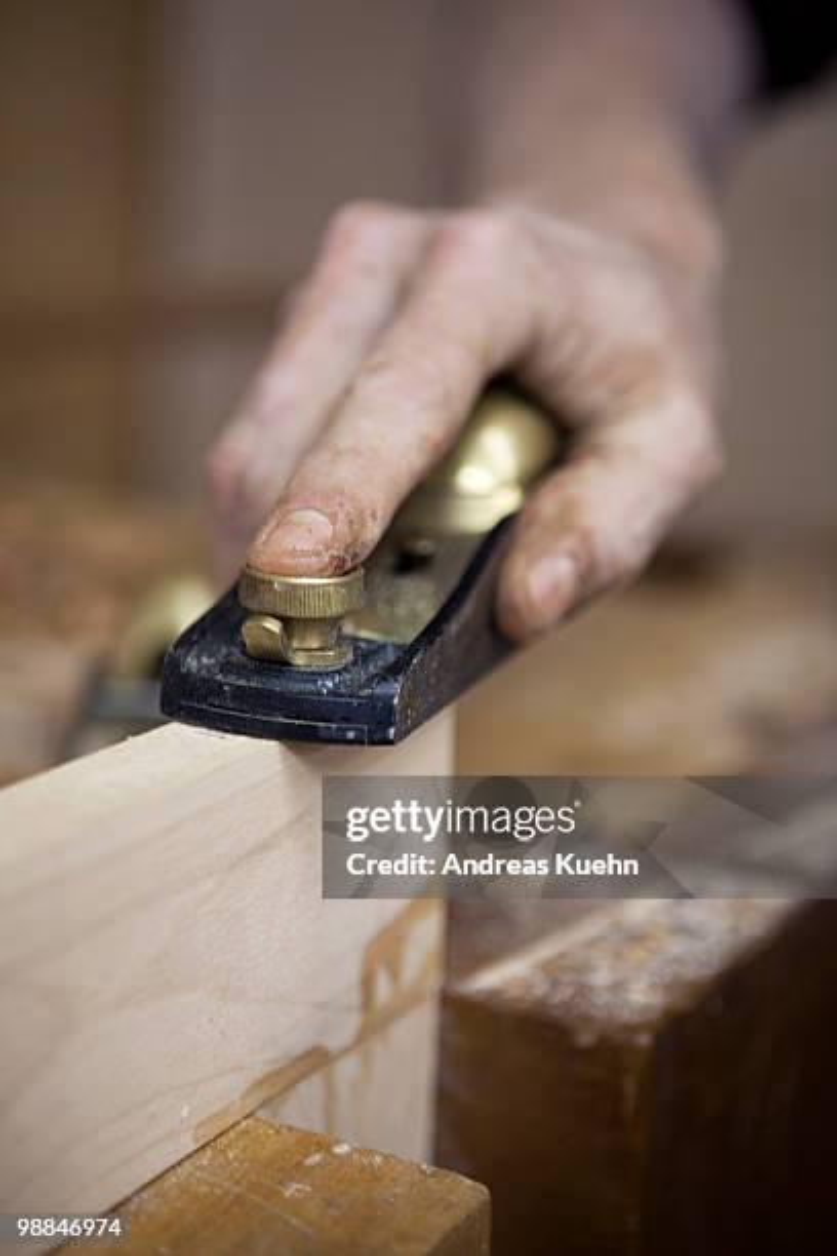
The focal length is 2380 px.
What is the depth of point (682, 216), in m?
0.747
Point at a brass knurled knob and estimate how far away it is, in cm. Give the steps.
Pixel: (298, 616)
Edges: (249, 616), (357, 608)
Size in the image = √((357 - 249)² + (616 - 608)²) = 108 px
Physical size ≈ 2.2 cm
Distance from the camera = focal length · physical size / size in the image = 2380 · 2.2 / 108 = 48.5 cm
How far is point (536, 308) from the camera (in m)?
0.624
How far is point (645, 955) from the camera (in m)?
0.578
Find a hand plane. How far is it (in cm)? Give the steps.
Pixel: (372, 608)
Edges: (224, 731), (561, 452)
Size in the image = √((561 - 224)² + (731 - 452)²) = 438 px
Physical size ≈ 9.1 cm
Distance from the camera = focal length · physical size / size in the image = 2380 · 9.1 / 438 = 49.4 cm
